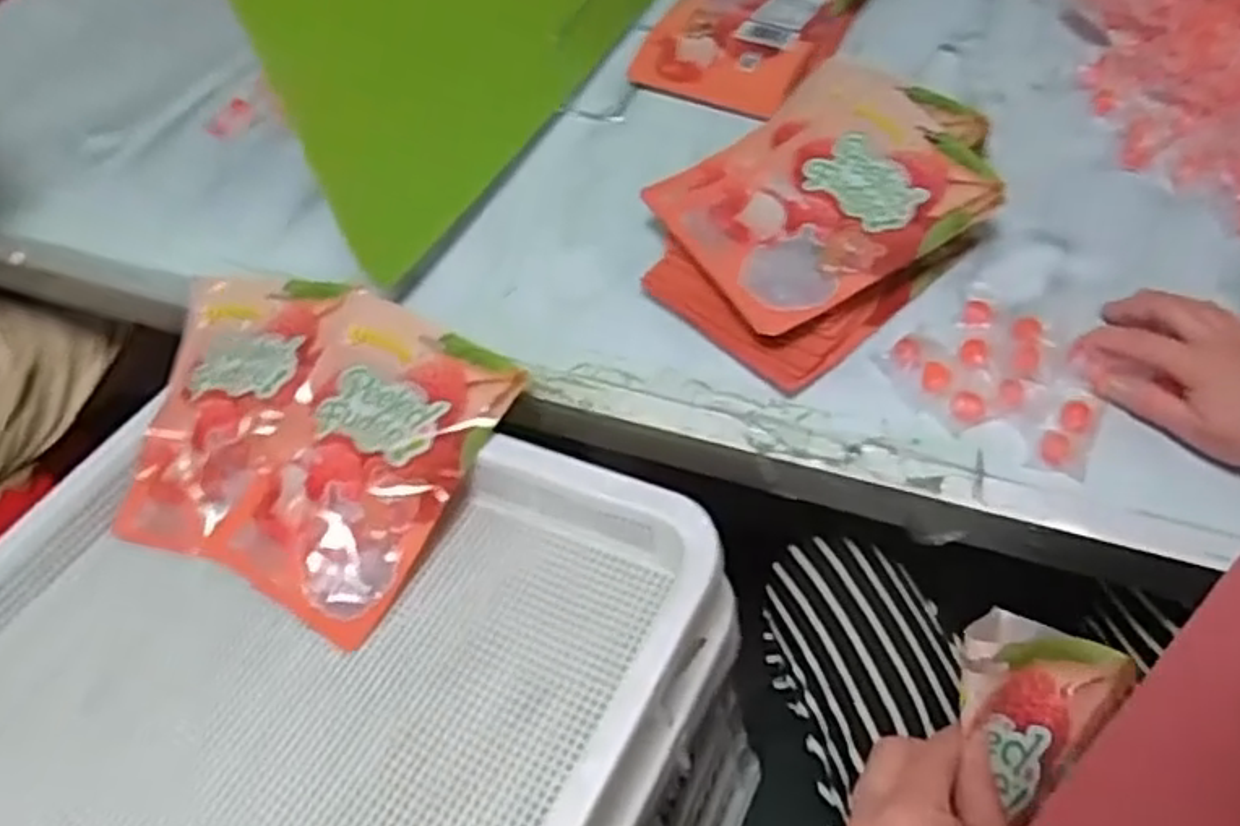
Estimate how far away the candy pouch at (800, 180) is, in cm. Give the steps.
Opposite edges: (716, 286), (970, 107)
Physical span: about 24.0 cm
Span in pixels = sqrt((970 - 716)^2 + (286 - 107)^2) = 311 px
Focal length: about 940 px
Distance = focal length * physical span / span in pixels = 940 * 24.0 / 311 = 72.5 cm
